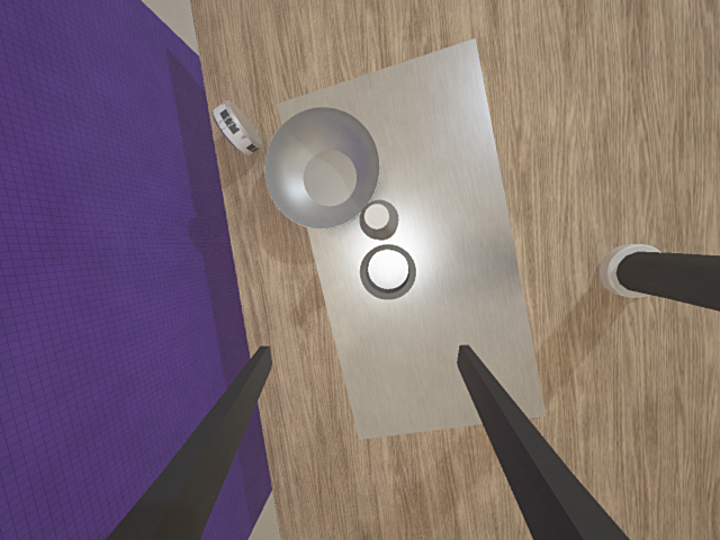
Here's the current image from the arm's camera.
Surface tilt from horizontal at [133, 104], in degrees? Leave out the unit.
90

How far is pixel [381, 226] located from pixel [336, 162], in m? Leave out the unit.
0.234

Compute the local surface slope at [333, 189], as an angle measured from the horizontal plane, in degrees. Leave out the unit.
0

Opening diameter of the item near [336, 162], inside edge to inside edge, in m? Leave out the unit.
0.194

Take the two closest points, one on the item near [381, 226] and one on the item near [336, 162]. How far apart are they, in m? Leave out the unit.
0.006

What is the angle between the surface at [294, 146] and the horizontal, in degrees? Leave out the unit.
45

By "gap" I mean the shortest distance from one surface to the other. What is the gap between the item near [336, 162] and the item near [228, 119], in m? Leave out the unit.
0.038

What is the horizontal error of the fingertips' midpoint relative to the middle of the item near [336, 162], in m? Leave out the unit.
0.205

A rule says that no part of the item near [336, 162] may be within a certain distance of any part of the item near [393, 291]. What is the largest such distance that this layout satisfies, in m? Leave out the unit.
0.059

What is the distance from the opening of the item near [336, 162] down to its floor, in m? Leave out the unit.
0.062

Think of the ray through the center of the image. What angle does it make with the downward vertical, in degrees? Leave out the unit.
9

